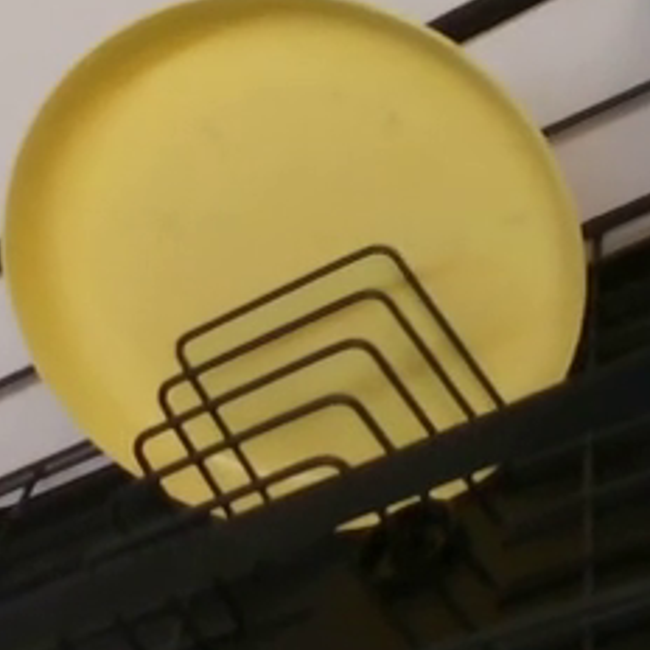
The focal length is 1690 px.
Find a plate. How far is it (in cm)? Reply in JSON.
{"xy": [275, 228], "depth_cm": 54.0}
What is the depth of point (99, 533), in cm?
61.1
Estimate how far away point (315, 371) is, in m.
0.55
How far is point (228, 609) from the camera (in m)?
0.51
